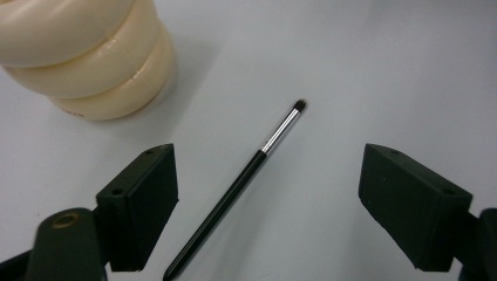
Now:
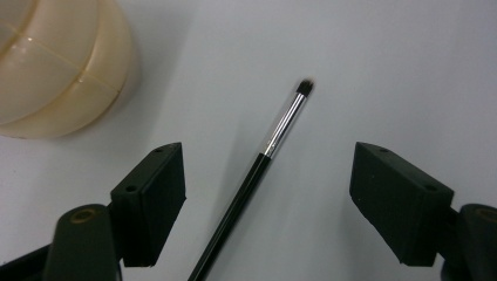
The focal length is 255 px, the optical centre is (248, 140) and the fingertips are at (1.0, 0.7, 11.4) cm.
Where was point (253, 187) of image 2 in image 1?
[241, 186]
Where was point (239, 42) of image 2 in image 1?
[253, 68]
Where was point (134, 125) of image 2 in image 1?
[163, 120]
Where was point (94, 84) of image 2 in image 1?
[142, 82]
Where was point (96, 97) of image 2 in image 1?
[141, 93]
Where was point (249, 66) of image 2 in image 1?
[258, 85]
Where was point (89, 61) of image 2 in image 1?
[144, 65]
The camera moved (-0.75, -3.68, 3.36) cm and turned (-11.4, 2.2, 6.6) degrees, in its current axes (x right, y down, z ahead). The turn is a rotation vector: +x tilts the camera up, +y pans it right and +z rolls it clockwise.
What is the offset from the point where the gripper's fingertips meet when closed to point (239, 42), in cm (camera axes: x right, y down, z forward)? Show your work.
Match in image 1: (253, 68)
Lens distortion: small
Corrected for the turn = (253, 68) rotated by (11.4, -2.2, -6.6) degrees = (231, 10)
Disparity in y = 10 - 42 = -32 px
Pixels from centre = 10 - 140 = -130 px
Depth = (focal length × move down - pixels from centre × move ahead) / disparity = (255 × (-3.68) - (-130) × 3.36) / (-32) = (-938.4 - (-436.8)) / (-32) = -501.6 / (-32) = 15.7 cm
Right of the camera = (x - centre x) × depth / focal length = (239 - 248) × 15.7 / 255 = -0.6 cm
Down from the camera = (y - centre y) × depth / focal length = (42 - 140) × 15.7 / 255 = -6.0 cm
From the fingertips = (right, down, depth) - fingertips = (-0.6, -6.0, 15.7) - (1.0, 0.7, 11.4) = (-1.6, -6.7, 4.3) cm
If I closed now, would that point be between the fingertips? no
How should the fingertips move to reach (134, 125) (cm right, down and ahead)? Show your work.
Match in image 1: (163, 120)
Lens distortion: small
Corrected for the turn = (163, 120) rotated by (11.4, -2.2, -6.6) degrees = (144, 78)
Disparity in y = 78 - 125 = -47 px
Pixels from centre = 78 - 140 = -62 px
Depth = (focal length × move down - pixels from centre × move ahead) / disparity = (255 × (-3.68) - (-62) × 3.36) / (-47) = (-938.4 - (-208.32)) / (-47) = -730.08 / (-47) = 15.5 cm
Right of the camera = (x - centre x) × depth / focal length = (134 - 248) × 15.5 / 255 = -6.9 cm
Down from the camera = (y - centre y) × depth / focal length = (125 - 140) × 15.5 / 255 = -0.9 cm
From the fingertips = (right, down, depth) - fingertips = (-6.9, -0.9, 15.5) - (1.0, 0.7, 11.4) = (-7.9, -1.6, 4.1) cm
If I closed now, would that point be between the fingertips? no
